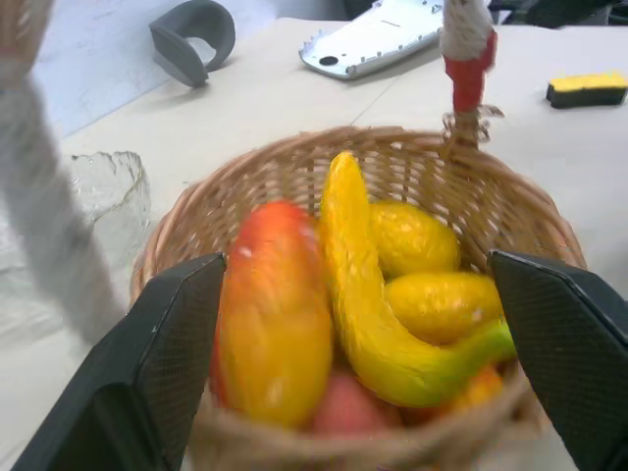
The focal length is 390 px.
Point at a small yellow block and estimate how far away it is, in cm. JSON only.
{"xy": [587, 89], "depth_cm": 41.6}
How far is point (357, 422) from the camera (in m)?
0.151
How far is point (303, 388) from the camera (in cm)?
15.4
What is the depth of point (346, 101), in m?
0.516
